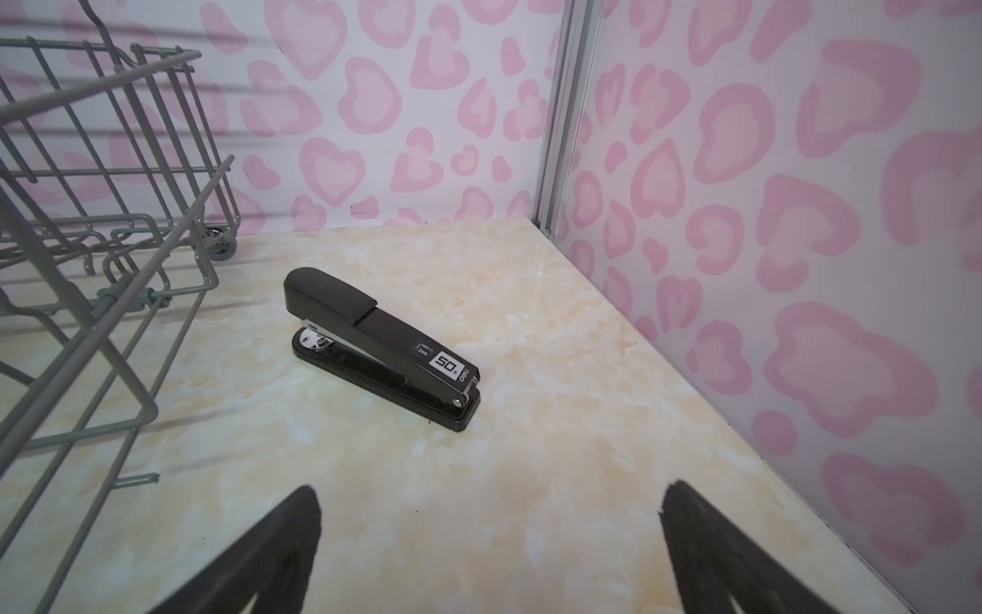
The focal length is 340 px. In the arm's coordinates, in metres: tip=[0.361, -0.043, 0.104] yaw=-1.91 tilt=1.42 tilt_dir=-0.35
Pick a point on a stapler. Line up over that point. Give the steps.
Stapler: at (380, 346)
Going straight down, the gripper lands: below the picture
Error right in the picture ≈ -0.064 m
Error up in the picture ≈ 0.117 m
Picture right, in the arm's axes = (cos(yaw), sin(yaw)) = (cos(-1.91), sin(-1.91)) = (-0.333, -0.943)
Picture up, in the arm's axes = (-sin(yaw), cos(yaw)) = (0.943, -0.333)
Move = error right × picture right + error up × picture up = -0.064 × (-0.333, -0.943) + 0.117 × (0.943, -0.333) = (0.132, 0.021) m
New position = tip + move = (0.361, -0.043) + (0.132, 0.021) = (0.493, -0.022) m
Distance to move = √(0.132² + 0.021²) = 0.134 m
Already lined up (within 0.02 m)? 0.134 ≥ 0.02, so no
